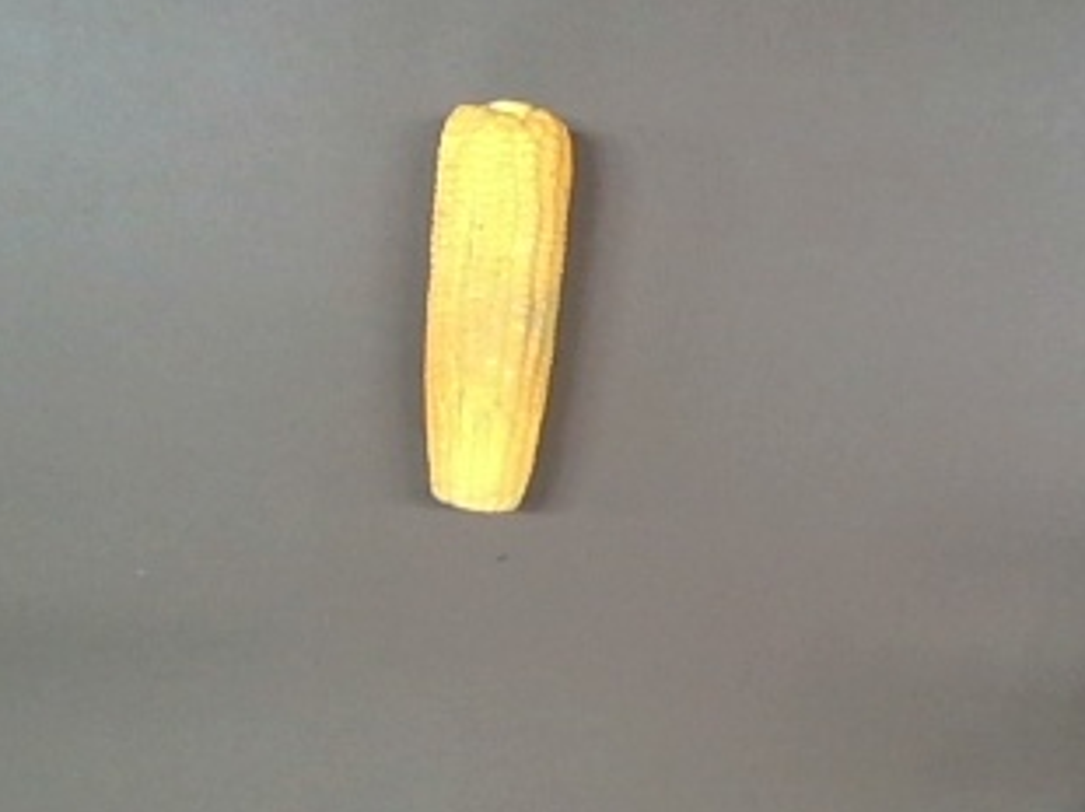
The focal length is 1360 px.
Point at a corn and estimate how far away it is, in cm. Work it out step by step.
Position in the image: (505, 155)
Opposite edges: (473, 509), (510, 102)
Size in pixels = sqrt((510 - 473)^2 + (509 - 102)^2) = 409 px
Physical size ≈ 15.4 cm
Depth = focal length * physical size / size in pixels = 1360 * 15.4 / 409 = 51.2 cm
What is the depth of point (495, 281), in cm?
49.9
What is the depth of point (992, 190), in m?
0.549
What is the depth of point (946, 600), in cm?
57.0
